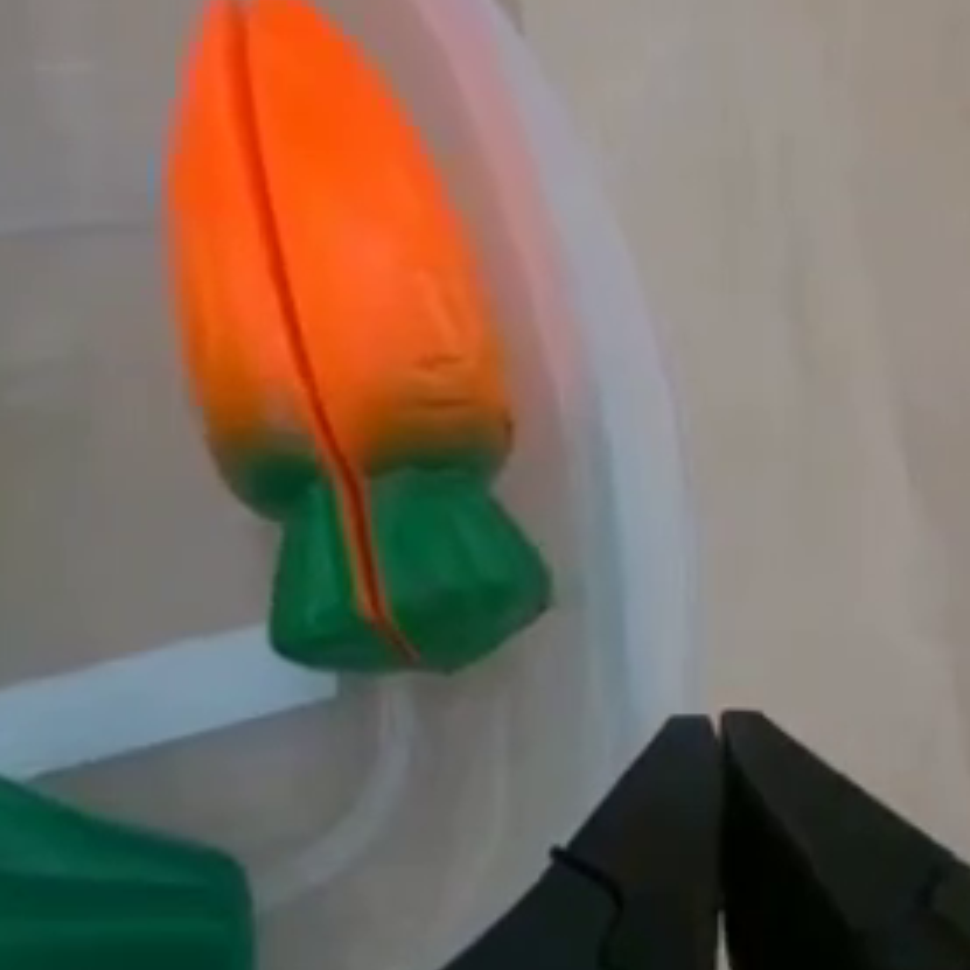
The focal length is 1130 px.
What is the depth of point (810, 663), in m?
0.16
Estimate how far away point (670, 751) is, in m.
0.09
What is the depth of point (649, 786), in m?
0.09
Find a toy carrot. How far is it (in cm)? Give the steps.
Location: (337, 281)
Edges: (189, 363), (491, 303)
Apparent size = √((491 - 189)² + (363 - 303)²) = 308 px
Physical size ≈ 3.5 cm
Distance from the camera = focal length · physical size / apparent size = 1130 · 3.5 / 308 = 12.8 cm
